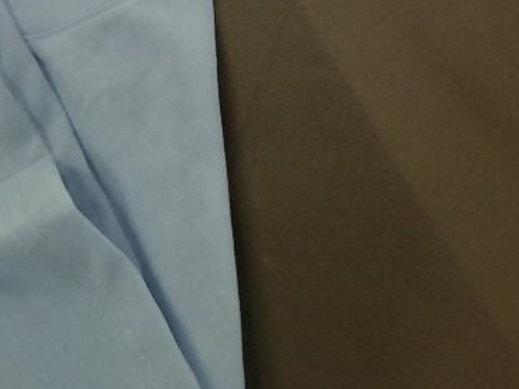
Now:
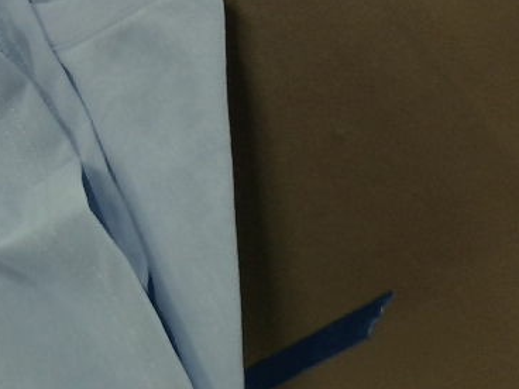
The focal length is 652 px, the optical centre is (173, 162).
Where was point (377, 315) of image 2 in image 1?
out of view
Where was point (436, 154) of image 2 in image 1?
out of view
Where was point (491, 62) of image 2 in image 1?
out of view
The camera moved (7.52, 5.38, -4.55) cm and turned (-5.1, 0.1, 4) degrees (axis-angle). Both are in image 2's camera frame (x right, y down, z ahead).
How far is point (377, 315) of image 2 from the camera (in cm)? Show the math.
Match in image 1: out of view, so can't triangulate
Depth ≈ 22.1 cm
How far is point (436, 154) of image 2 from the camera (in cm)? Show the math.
Match in image 1: out of view, so can't triangulate
Depth ≈ 21.7 cm
